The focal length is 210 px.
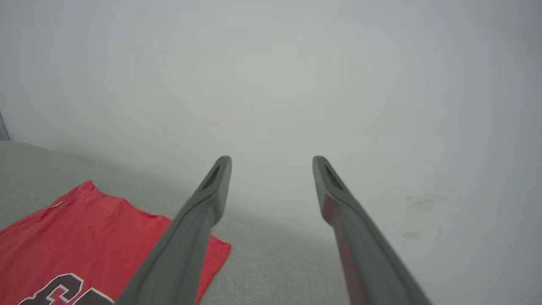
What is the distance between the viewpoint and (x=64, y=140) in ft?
2.200

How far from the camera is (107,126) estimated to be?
1.954 ft

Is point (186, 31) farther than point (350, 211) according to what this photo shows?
Yes

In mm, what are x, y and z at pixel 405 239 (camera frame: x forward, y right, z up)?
(500, 335, -220)

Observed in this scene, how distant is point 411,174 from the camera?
438mm

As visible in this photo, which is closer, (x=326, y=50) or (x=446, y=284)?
(x=326, y=50)

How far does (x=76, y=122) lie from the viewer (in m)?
0.623

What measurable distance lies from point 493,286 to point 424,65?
61.1cm

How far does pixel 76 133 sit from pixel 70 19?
13.28 inches

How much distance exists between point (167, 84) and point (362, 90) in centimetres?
44.4

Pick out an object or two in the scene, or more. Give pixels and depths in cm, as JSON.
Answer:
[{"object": "red jersey", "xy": [85, 220], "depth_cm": 35.0}]

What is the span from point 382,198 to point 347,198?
46.6cm

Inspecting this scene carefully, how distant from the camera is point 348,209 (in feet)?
0.250

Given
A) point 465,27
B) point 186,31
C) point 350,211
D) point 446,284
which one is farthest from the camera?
point 446,284

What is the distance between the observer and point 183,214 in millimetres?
72

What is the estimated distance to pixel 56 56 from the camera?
1.799 feet

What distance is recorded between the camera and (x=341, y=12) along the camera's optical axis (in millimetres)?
363

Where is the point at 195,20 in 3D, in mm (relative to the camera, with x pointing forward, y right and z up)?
(428, -157, 275)
